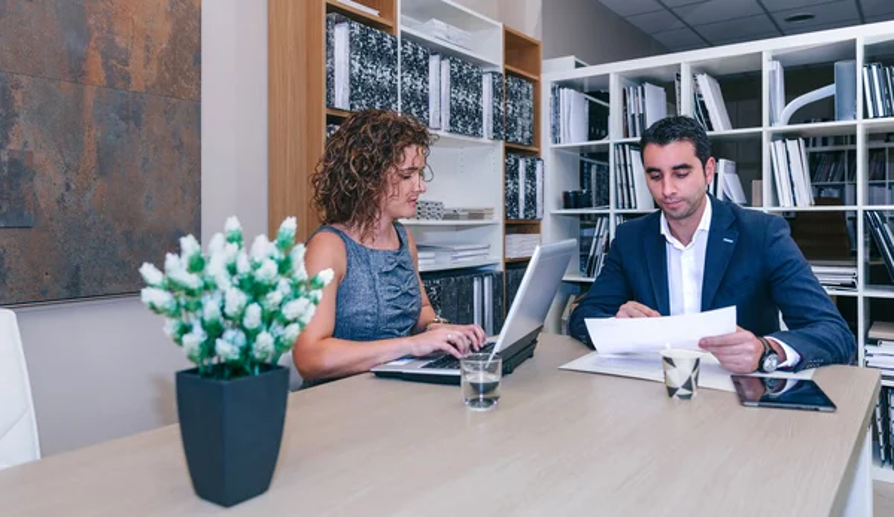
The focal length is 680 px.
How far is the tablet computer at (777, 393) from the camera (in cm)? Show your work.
Edges: (735, 391), (829, 397)
True size ≈ 17.2 cm
Apparent size = √((829 − 735)² + (397 − 391)²) = 94 px
Depth = focal length × true size ÷ apparent size = 680 × 17.2 ÷ 94 = 124.4 cm
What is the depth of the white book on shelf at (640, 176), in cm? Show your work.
Edges: (639, 150), (645, 210)
True size ≈ 30.0 cm
Apparent size = √((645 − 639)² + (210 − 150)²) = 60 px
Depth = focal length × true size ÷ apparent size = 680 × 30.0 ÷ 60 = 340.0 cm
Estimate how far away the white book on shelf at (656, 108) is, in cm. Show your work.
Edges: (647, 82), (647, 128)
True size ≈ 22.8 cm
Apparent size = 128 − 82 = 46 px
Depth = focal length × true size ÷ apparent size = 680 × 22.8 ÷ 46 = 337.0 cm
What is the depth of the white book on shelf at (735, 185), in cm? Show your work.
Edges: (725, 159), (739, 205)
True size ≈ 22.1 cm
Apparent size = √((739 − 725)² + (205 − 159)²) = 48 px
Depth = focal length × true size ÷ apparent size = 680 × 22.1 ÷ 48 = 313.1 cm
